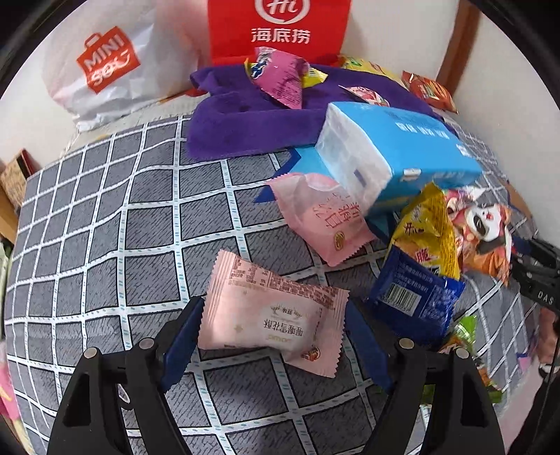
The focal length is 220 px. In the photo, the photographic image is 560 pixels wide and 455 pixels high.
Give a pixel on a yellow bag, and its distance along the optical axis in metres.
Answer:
(425, 234), 0.102 metres

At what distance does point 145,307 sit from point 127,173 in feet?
0.425

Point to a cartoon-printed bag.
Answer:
(485,227)

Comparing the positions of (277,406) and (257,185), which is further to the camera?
(257,185)

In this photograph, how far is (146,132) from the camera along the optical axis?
0.184 meters

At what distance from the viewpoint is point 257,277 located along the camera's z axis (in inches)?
3.95

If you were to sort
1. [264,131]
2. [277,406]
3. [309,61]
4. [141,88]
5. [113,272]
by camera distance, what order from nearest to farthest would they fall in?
[277,406]
[113,272]
[264,131]
[141,88]
[309,61]

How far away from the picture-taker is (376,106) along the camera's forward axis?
14.1 centimetres

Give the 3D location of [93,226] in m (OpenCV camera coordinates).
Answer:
(-0.154, -0.014, 0.133)

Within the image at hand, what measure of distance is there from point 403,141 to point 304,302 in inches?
4.94

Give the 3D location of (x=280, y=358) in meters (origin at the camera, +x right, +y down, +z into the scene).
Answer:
(0.002, 0.060, 0.102)

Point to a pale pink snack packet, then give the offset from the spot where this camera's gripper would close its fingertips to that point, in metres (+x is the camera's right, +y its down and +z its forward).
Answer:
[271, 315], offset (-0.002, -0.002, -0.035)

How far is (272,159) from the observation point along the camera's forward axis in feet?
0.576

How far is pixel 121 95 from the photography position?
0.204 m

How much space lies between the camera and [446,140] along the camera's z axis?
134 millimetres

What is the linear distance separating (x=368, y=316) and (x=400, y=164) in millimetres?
90

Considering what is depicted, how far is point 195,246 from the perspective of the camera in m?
0.133

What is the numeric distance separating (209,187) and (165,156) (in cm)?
6.3

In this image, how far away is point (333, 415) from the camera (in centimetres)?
8.6

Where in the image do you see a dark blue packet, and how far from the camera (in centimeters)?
(415, 301), 9.3 centimeters
